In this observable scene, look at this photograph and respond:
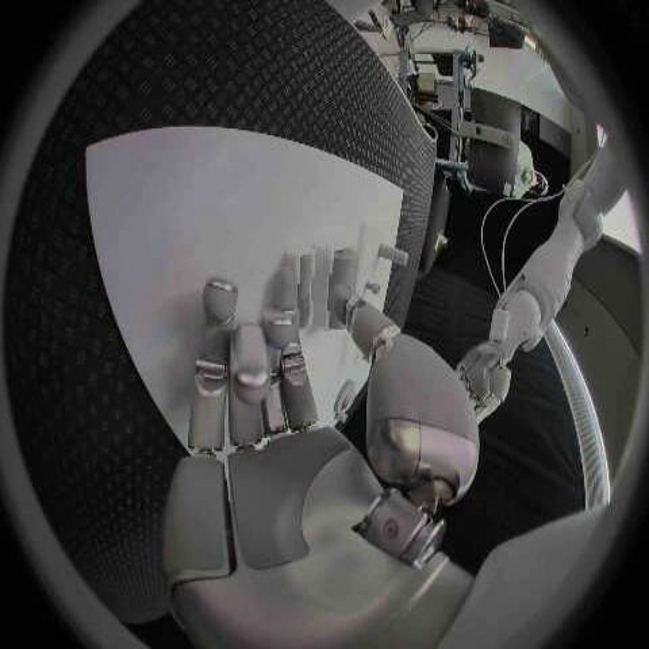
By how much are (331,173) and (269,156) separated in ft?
0.21

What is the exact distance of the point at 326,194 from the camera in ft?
0.47

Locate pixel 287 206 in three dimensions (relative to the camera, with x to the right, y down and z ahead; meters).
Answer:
(-0.023, -0.067, 0.119)

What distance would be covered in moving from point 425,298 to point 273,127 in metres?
1.97

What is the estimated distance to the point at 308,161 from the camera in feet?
0.39

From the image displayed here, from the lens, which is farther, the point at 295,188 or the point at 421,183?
the point at 421,183

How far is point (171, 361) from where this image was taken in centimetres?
8.6

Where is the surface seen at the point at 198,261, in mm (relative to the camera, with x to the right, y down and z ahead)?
(-67, -27, 85)

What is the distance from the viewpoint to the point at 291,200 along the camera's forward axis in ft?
0.39

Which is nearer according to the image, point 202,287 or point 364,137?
point 202,287

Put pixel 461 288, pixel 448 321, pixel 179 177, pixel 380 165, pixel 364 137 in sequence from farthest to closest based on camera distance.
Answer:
pixel 461 288, pixel 448 321, pixel 380 165, pixel 364 137, pixel 179 177

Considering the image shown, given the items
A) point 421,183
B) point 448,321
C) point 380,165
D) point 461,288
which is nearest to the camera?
point 380,165

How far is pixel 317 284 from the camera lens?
6.70 inches

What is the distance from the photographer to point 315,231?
147 millimetres

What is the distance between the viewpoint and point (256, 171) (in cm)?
9.2

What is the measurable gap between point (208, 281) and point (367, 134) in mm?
205

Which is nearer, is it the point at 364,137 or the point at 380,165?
the point at 364,137

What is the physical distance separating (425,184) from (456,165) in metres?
0.71

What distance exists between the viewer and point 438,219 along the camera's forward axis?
1.13m

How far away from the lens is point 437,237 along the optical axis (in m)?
1.25

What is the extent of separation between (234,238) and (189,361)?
68 mm

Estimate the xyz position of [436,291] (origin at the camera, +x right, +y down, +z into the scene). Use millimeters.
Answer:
(1336, -287, 1814)

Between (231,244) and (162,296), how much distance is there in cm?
4.7
